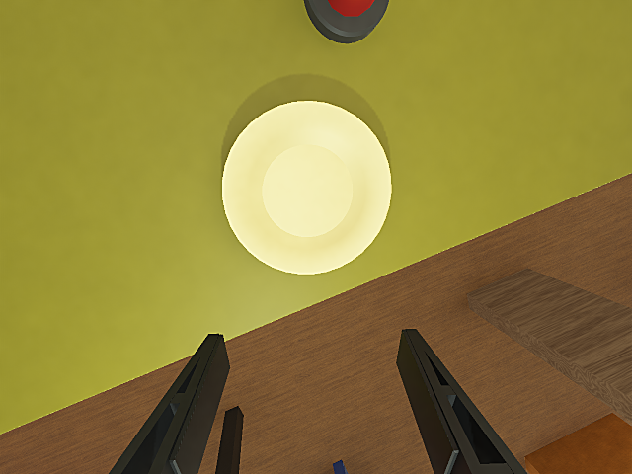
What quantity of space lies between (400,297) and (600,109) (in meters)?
1.23

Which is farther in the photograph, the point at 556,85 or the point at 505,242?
the point at 505,242

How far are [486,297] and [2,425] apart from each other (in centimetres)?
177.0

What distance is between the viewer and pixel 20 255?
29.0 cm

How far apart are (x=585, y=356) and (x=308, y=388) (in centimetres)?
126.2

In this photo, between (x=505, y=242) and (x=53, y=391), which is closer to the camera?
(x=53, y=391)

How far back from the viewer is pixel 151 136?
0.934 feet

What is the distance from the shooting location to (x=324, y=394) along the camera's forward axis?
1.56 meters

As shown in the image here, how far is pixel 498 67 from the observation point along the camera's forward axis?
33.5 centimetres

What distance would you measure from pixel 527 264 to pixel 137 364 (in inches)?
76.96

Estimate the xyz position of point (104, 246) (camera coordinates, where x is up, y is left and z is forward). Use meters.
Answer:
(-0.011, 0.242, 0.304)

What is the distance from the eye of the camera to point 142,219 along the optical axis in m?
0.30

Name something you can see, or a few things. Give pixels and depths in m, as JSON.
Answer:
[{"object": "plate", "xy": [306, 187], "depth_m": 0.325}]

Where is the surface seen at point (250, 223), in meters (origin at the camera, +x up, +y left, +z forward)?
(0.016, 0.077, 0.313)

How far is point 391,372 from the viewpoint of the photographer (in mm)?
1613

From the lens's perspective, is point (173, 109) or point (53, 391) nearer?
point (173, 109)

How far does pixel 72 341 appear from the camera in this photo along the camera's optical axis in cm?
32.4

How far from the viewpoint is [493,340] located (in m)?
1.70
